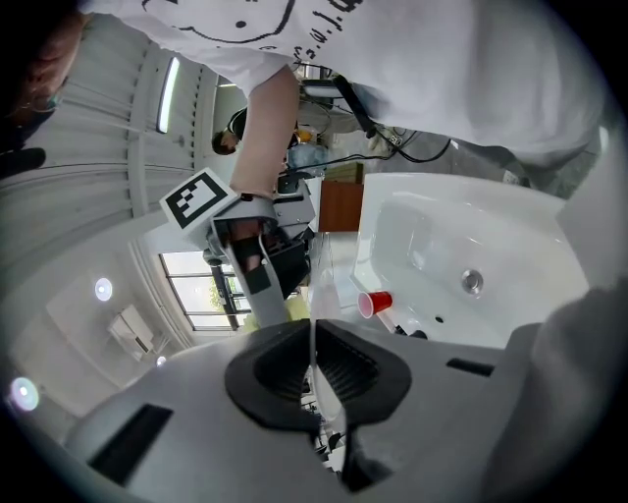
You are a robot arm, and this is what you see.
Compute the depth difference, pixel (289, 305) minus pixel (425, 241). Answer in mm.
Approximately -151 millimeters.
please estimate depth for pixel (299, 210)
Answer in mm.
Approximately 168 millimeters.
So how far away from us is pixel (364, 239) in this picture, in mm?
Approximately 501 millimeters.
